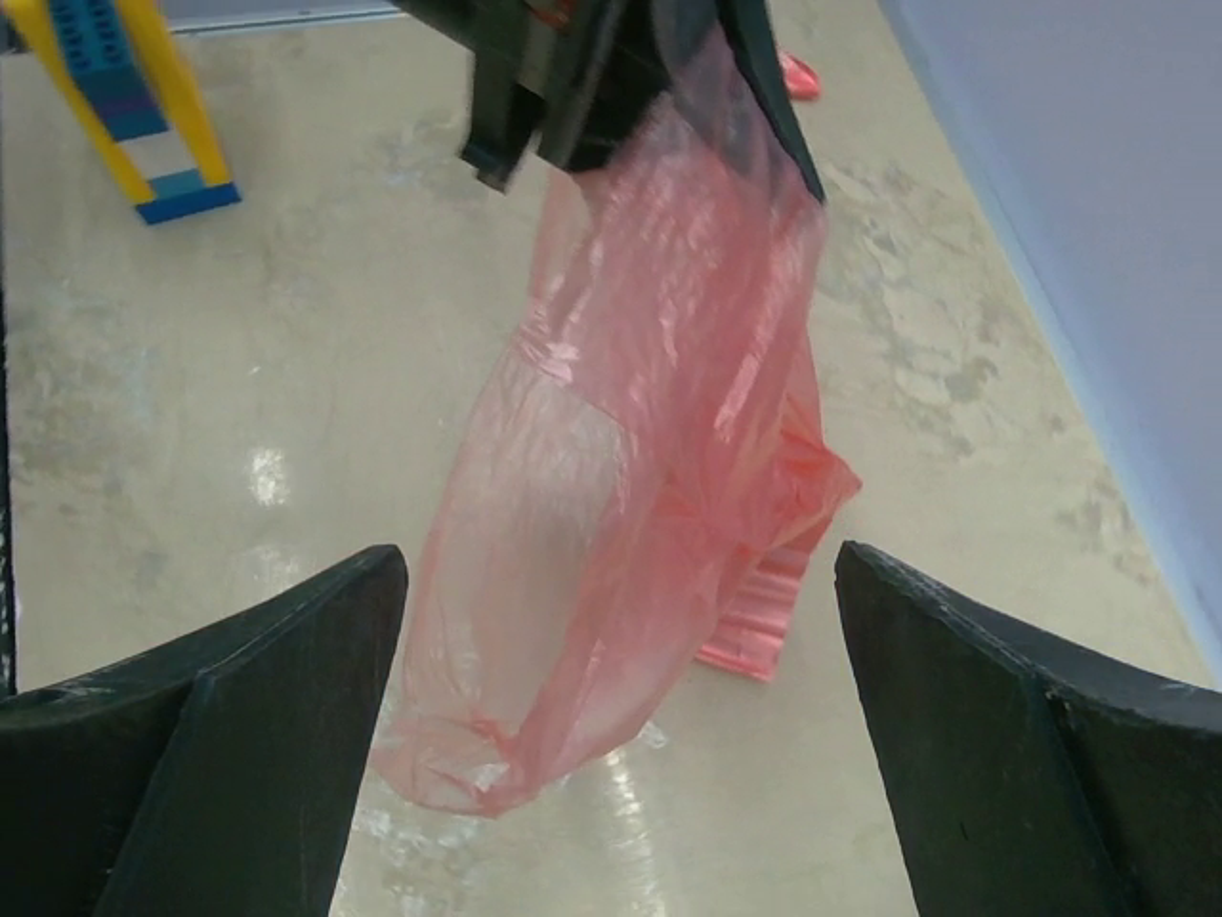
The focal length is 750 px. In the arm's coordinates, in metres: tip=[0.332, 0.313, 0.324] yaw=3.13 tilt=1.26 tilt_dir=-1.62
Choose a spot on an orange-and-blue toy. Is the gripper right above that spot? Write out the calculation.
Orange-and-blue toy: at (107, 52)
Going straight down, the gripper lands at: (557, 697)
Gap right in the picture ≈ -0.251 m
Gap up in the picture ≈ 0.307 m
Picture right, in the arm's axes = (cos(yaw), sin(yaw)) = (cos(3.13), sin(3.13)) = (-1.000, 0.012)
Picture up, in the arm's axes = (-sin(yaw), cos(yaw)) = (-0.012, -1.000)
Move = gap right × picture right + gap up × picture up = -0.251 × (-1.000, 0.012) + 0.307 × (-0.012, -1.000) = (0.247, -0.310) m
Target = tip + move = (0.332, 0.313) + (0.247, -0.310) = (0.579, 0.003) m
Length of the move = √(0.247² + (-0.310)²) = 0.396 m
Lined up (within 0.02 m)? 0.396 ≥ 0.02, so no
